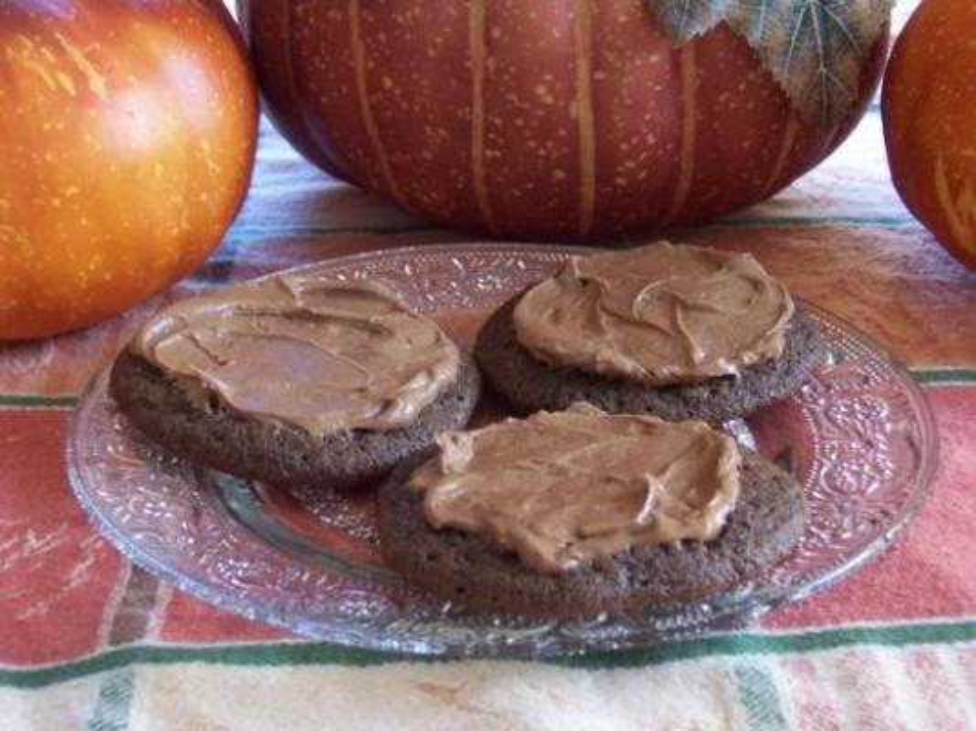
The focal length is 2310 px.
How long does the plate rim measure from end to end, in m? Number only.

0.176

How far is the plate rim from me, looking through this camera, in m? Number only.

0.464

What would the clear glass plate at column 339, row 538 measure tip to tip, in m? Number only.

0.187

What's the depth of the clear glass plate at column 339, row 538 in this frame, in m? Number only.

0.517

What would the frosted cookie at column 587, row 514 measure tip to tip, in m? Number only.

0.090

How long would the chocolate cookie at column 602, row 578 be if I held it up to a ruler, in m? Number only.

0.085

If you measured straight from the plate rim at column 518, row 651 to the frosted cookie at column 587, row 514 with a ruler, what would you get, in m? Number only.

0.039

